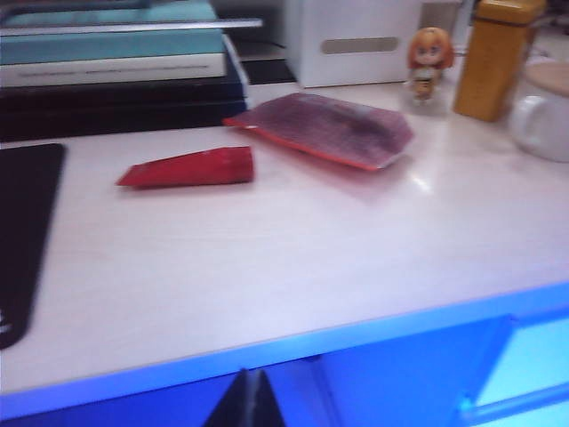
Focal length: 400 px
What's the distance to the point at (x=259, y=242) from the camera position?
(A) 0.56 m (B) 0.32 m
B
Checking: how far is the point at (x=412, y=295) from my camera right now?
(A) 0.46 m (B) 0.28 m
B
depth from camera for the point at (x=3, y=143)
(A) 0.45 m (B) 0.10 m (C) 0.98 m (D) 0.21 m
A
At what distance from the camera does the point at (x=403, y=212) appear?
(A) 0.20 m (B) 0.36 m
B
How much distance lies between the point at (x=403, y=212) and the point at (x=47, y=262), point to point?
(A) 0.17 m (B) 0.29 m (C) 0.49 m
B
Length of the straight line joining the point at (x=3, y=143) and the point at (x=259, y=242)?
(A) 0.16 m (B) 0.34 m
B
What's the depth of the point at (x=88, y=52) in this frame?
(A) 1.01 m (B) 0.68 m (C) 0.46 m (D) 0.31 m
C
